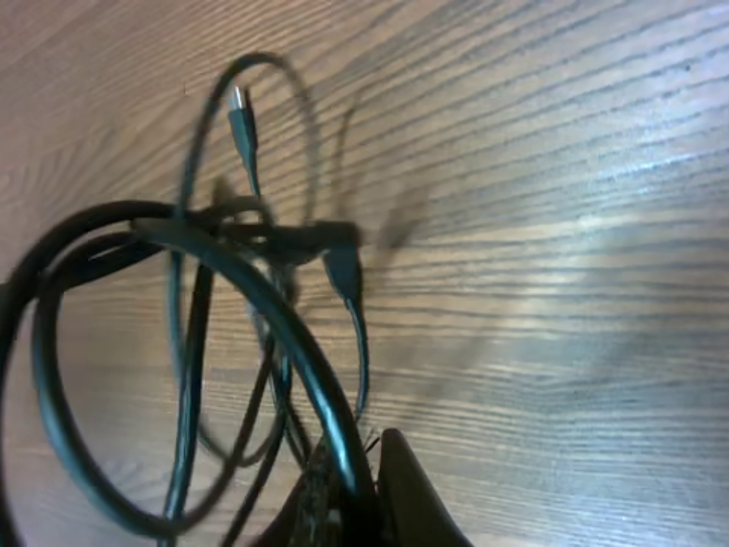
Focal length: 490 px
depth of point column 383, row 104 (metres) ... 0.258
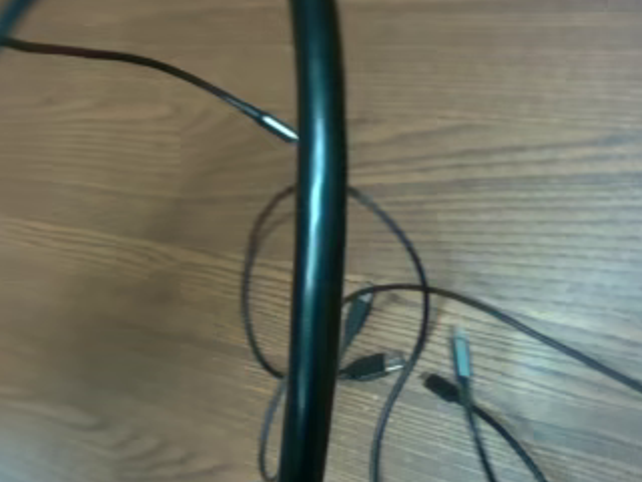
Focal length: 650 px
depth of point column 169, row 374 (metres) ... 0.541
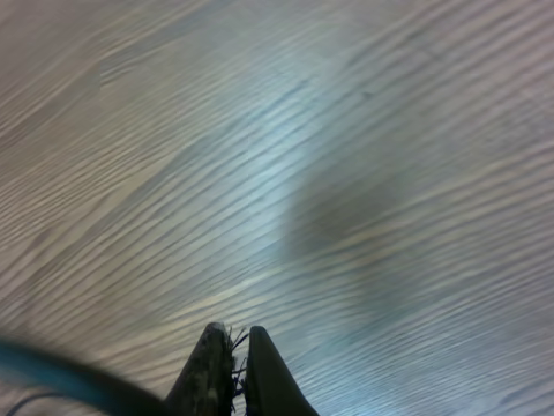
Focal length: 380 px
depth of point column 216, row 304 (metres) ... 0.315
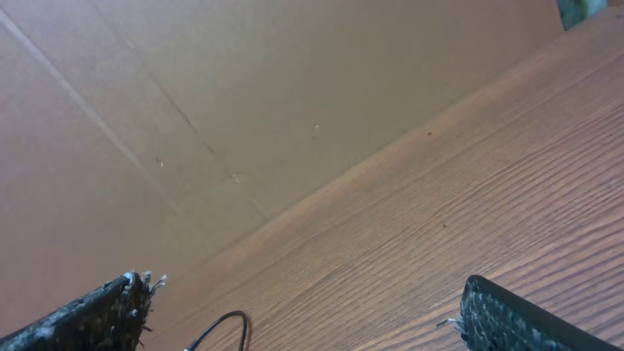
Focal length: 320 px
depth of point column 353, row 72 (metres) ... 0.577
